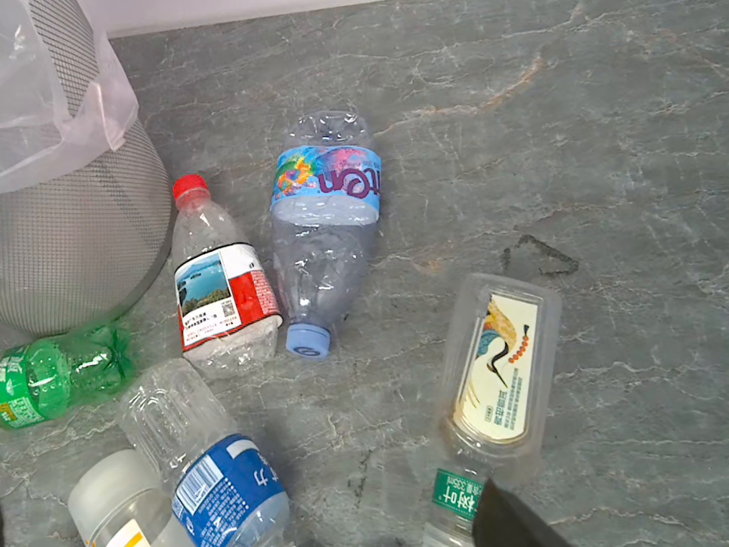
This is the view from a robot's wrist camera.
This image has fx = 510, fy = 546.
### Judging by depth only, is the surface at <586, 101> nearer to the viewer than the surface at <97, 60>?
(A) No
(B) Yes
(A)

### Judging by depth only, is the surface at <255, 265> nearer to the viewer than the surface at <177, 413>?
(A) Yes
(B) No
(B)

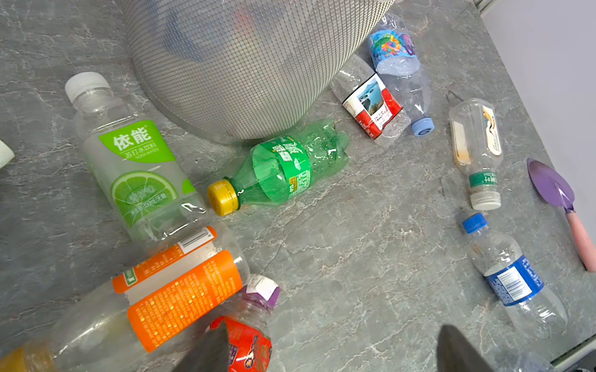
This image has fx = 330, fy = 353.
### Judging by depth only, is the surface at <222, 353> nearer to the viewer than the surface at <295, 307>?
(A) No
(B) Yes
(B)

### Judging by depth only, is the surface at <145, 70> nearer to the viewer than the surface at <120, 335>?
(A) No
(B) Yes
(A)

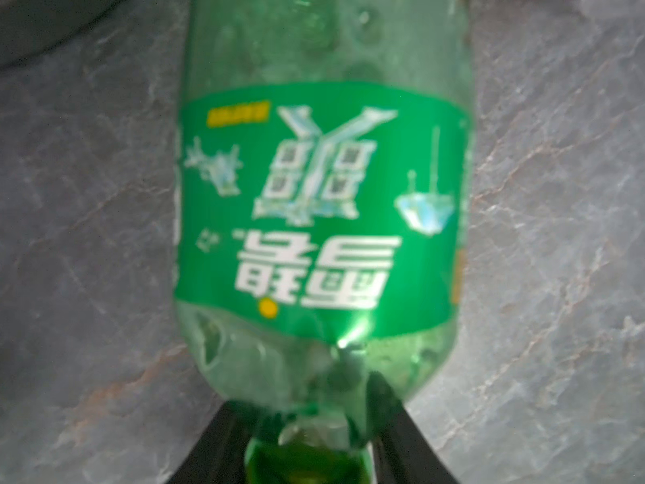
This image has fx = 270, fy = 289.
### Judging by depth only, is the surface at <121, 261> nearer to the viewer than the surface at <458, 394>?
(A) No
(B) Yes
(B)

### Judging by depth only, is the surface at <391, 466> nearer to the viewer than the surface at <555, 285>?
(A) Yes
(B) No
(A)

